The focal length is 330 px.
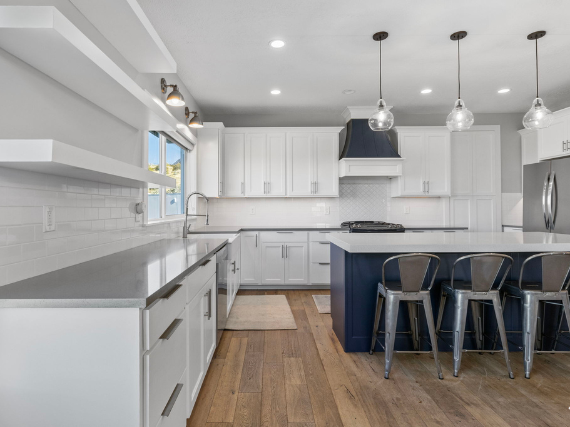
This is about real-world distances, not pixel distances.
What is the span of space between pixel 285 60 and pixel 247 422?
10.0 feet

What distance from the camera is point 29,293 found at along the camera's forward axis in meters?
1.09

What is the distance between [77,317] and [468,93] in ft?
15.9

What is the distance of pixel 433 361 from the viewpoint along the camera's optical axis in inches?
97.8

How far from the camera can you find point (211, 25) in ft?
8.64

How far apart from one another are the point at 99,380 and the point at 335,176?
13.9ft

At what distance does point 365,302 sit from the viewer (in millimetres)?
2630

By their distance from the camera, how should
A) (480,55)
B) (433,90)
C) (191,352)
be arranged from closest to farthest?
(191,352)
(480,55)
(433,90)

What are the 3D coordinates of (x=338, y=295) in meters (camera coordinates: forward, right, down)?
(2.88, 0.46, 0.71)

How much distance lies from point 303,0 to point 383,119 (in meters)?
1.08

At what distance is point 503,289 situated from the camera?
2564mm

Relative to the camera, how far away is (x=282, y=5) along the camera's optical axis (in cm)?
239

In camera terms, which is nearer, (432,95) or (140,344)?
(140,344)

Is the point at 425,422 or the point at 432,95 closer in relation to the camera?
the point at 425,422

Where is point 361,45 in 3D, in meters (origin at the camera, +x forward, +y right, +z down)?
(2.99, 0.69, -1.51)

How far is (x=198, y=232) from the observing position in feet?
12.9

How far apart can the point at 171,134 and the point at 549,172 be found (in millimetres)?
4580

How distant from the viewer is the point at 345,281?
2.62 m

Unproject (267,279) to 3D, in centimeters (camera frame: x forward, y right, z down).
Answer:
(465, -25, 93)

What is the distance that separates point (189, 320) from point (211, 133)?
3.45 metres

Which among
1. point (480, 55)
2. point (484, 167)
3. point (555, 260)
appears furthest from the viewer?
point (484, 167)

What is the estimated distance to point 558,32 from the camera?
9.37 ft
